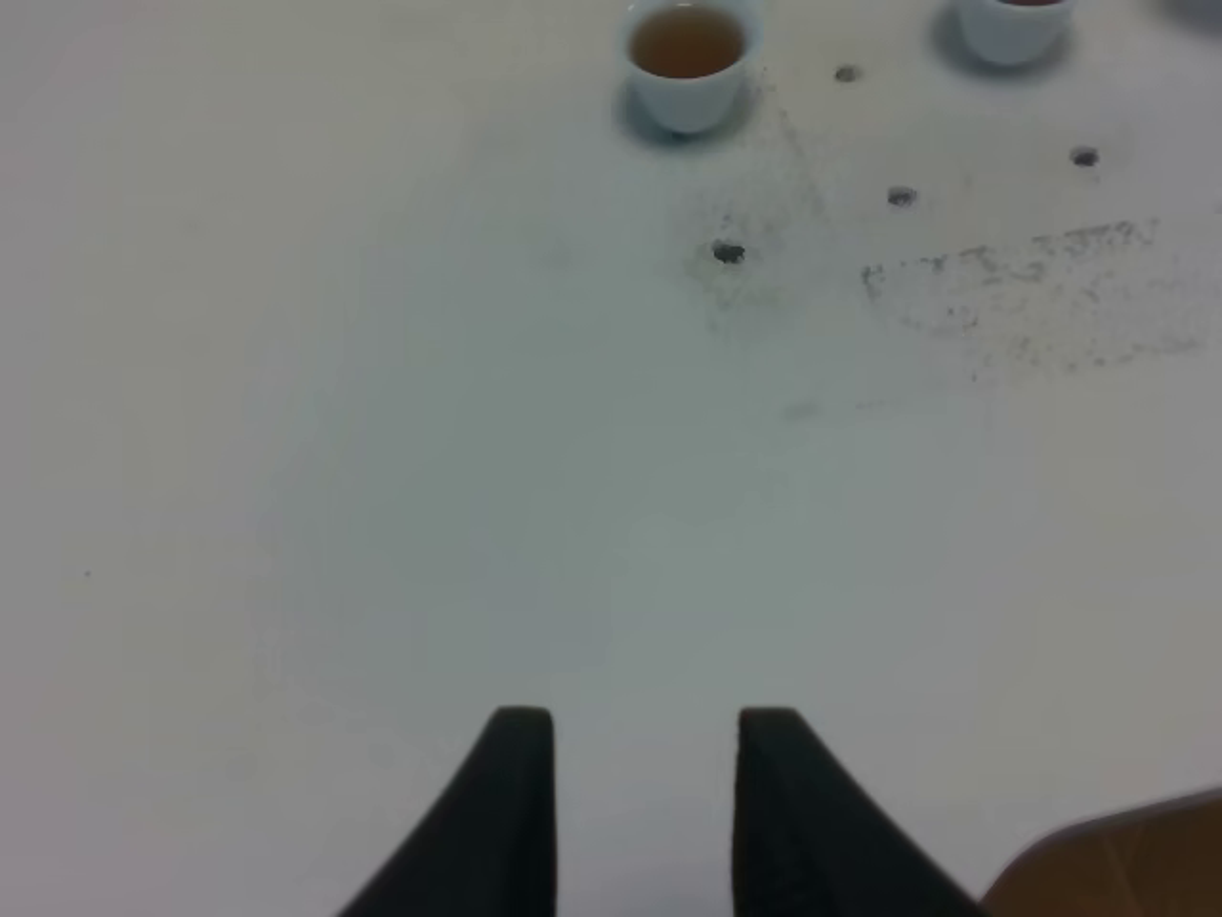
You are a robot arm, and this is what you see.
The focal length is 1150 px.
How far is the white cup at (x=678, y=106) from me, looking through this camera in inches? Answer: The white cup at (x=678, y=106) sits about 16.6 in away.
